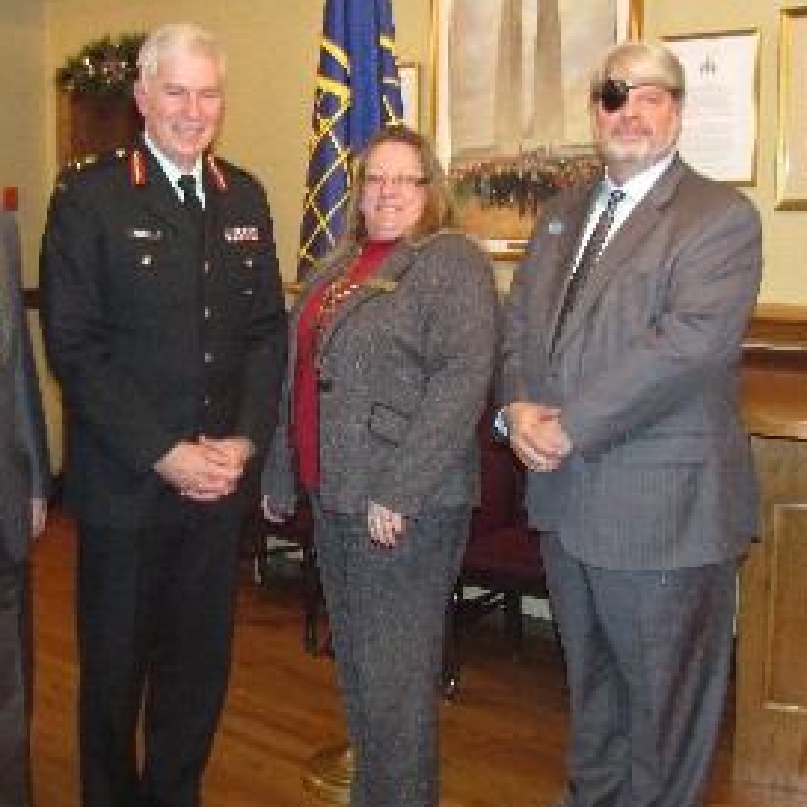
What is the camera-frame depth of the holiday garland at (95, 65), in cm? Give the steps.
Opposite edges: (56, 70), (139, 70)
Actual size parallel to the image plane ≈ 34.8 cm
Apparent size = 139 − 56 = 83 px
Focal length ≈ 1270 px
Distance from the camera = focal length × actual size ÷ apparent size = 1270 × 34.8 ÷ 83 = 532.5 cm
